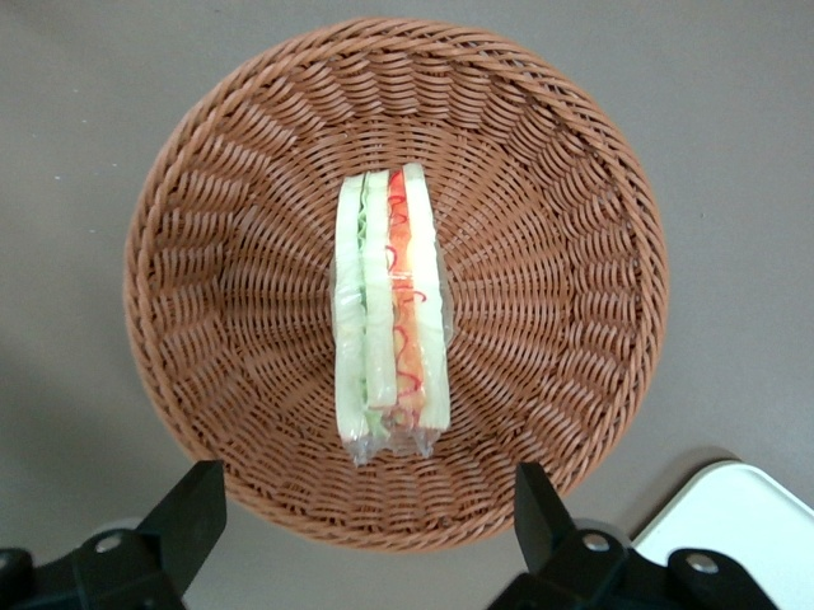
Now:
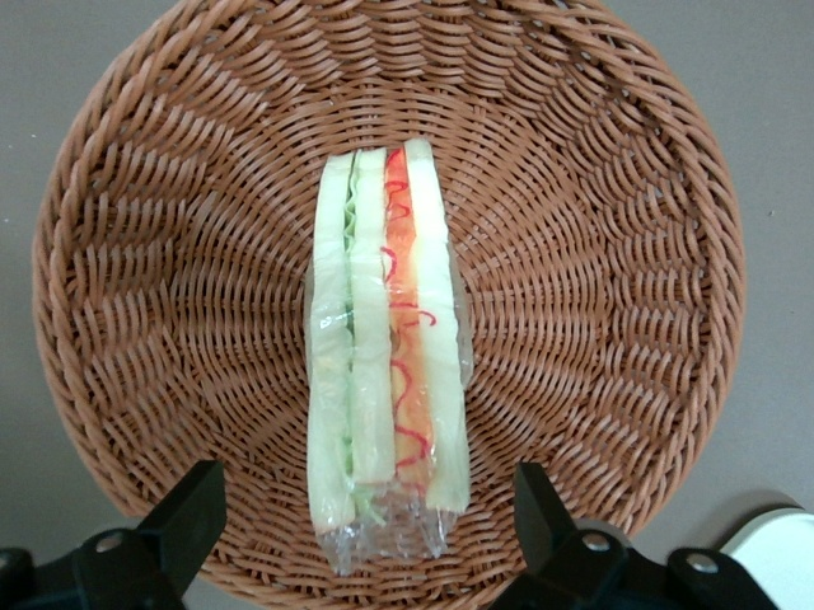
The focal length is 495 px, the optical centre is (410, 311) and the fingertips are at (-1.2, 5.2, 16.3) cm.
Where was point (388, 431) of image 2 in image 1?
[391, 372]
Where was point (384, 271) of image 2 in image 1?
[388, 263]
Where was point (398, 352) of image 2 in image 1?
[399, 320]
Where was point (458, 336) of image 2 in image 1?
[442, 308]
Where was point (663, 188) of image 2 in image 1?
[603, 197]
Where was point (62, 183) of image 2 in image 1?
[148, 201]
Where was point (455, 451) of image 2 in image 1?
[439, 386]
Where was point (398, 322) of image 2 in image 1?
[399, 299]
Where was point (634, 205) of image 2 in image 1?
[584, 210]
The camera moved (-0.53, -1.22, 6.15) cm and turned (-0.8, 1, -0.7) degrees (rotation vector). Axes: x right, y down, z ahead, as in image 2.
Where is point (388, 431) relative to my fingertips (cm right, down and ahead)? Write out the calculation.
In image 1: (391, 372)
Lens distortion: small
Without the rotation = (391, 372) rotated by (0.8, -1, 0.7) degrees = (382, 365)
Disparity in y = 365 - 431 = -66 px
Pixels from centre = 365 - 311 = 54 px
Depth = (focal length * move down - pixels from centre * move ahead) / disparity = (495 * (-1.22) - 54 * 6.15) / (-66) = (-603.9 - 332.1) / (-66) = -936 / (-66) = 14.2 cm
Right of the camera = (x - centre x) * depth / focal length = (388 - 410) * 14.2 / 495 = -0.6 cm
Down from the camera = (y - centre y) * depth / focal length = (431 - 311) * 14.2 / 495 = 3.4 cm
Offset = (right, down, depth) - fingertips = (-0.6, 3.4, 14.2) - (-1.2, 5.2, 16.3) = (0.6, -1.8, -2.1) cm
Between the fingers? no
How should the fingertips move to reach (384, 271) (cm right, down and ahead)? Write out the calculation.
In image 1: (388, 263)
Lens distortion: small
Without the rotation = (388, 263) rotated by (0.8, -1, 0.7) degrees = (380, 256)
Disparity in y = 256 - 271 = -15 px
Pixels from centre = 256 - 311 = -55 px
Depth = (focal length * move down - pixels from centre * move ahead) / disparity = (495 * (-1.22) - (-55) * 6.15) / (-15) = (-603.9 - (-338.25)) / (-15) = -265.65 / (-15) = 17.7 cm
Right of the camera = (x - centre x) * depth / focal length = (384 - 410) * 17.7 / 495 = -0.9 cm
Down from the camera = (y - centre y) * depth / focal length = (271 - 311) * 17.7 / 495 = -1.4 cm
Offset = (right, down, depth) - fingertips = (-0.9, -1.4, 17.7) - (-1.2, 5.2, 16.3) = (0.3, -6.6, 1.4) cm
Between the fingers? no
